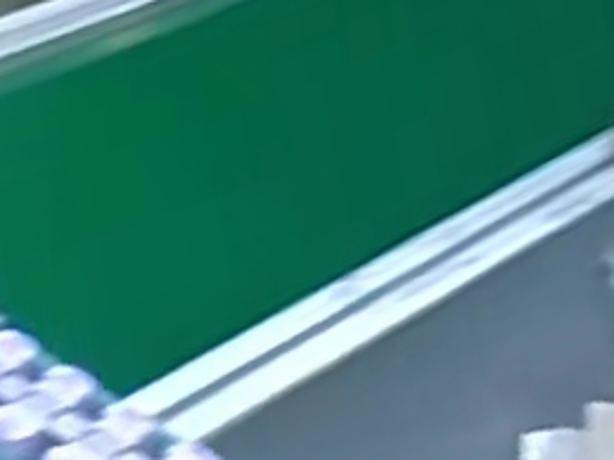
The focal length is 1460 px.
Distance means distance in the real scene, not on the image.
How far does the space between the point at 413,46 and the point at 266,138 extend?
0.151 meters

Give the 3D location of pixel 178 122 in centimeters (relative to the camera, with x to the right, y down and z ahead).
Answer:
(-10.8, -9.1, 123.2)

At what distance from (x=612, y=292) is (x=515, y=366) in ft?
0.191

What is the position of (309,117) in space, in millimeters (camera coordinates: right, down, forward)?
(2, -95, 1235)

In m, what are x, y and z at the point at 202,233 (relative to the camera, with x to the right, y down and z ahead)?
(-0.091, 0.003, 1.274)

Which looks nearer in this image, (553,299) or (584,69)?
(553,299)

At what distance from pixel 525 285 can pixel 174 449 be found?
0.231 metres

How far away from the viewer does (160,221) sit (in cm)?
126.3

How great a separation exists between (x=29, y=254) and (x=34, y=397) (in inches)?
26.59

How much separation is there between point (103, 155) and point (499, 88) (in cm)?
33.4

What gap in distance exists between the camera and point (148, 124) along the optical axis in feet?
4.036

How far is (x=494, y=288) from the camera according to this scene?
2.380 ft

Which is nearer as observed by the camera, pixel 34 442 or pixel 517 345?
pixel 34 442

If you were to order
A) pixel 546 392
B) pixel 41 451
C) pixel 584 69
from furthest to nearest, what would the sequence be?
1. pixel 584 69
2. pixel 546 392
3. pixel 41 451

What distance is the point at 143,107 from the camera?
1223mm

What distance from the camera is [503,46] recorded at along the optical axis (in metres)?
1.177

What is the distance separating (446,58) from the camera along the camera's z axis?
1188mm

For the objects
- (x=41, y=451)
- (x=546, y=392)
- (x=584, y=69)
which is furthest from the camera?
(x=584, y=69)

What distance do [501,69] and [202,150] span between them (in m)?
0.260

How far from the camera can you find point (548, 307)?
2.287 feet

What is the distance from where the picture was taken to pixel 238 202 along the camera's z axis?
126.9 centimetres

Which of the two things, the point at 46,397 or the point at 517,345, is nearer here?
the point at 46,397

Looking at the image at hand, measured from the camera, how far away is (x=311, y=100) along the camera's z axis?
1228mm
